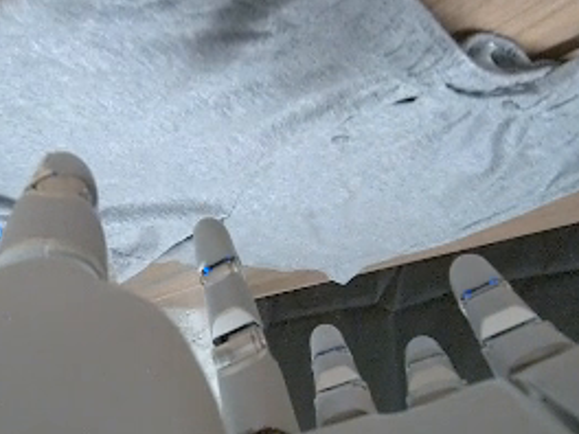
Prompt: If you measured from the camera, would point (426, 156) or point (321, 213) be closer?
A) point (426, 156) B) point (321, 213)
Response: A

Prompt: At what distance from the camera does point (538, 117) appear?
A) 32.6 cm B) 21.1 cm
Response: A

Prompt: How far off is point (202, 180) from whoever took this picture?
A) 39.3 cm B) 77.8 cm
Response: A

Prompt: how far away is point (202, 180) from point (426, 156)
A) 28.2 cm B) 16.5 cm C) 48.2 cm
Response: B

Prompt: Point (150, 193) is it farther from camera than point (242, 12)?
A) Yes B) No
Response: A

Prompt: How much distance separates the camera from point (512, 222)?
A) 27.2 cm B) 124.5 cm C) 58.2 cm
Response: C

